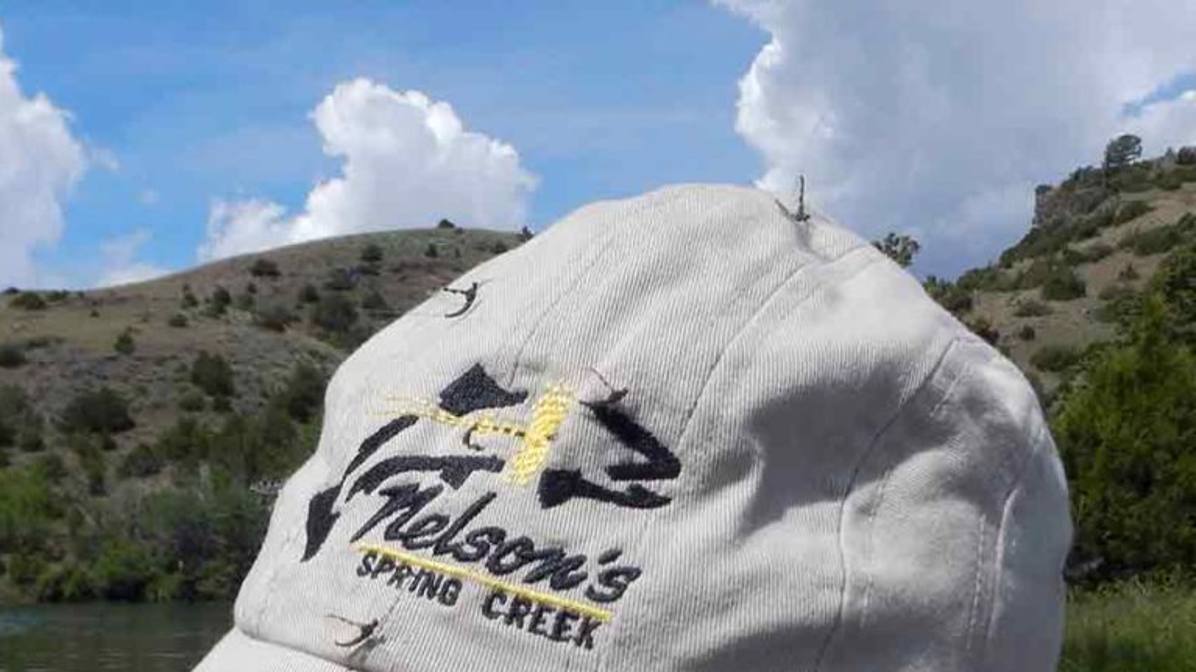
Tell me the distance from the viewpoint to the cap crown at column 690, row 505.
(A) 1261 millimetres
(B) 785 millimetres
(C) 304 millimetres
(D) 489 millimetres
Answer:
(B)
